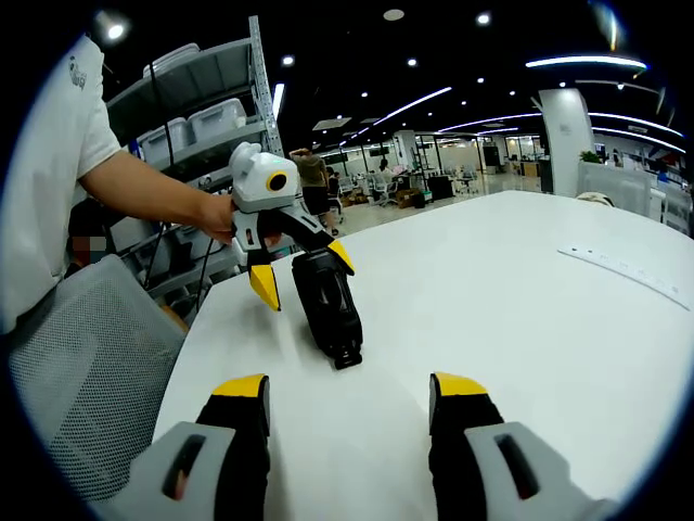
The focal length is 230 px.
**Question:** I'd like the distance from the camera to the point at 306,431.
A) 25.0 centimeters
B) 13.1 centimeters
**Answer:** B) 13.1 centimeters

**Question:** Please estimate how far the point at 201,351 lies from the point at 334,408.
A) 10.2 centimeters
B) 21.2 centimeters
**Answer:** B) 21.2 centimeters

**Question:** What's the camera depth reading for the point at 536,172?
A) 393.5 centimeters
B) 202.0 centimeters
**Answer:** A) 393.5 centimeters

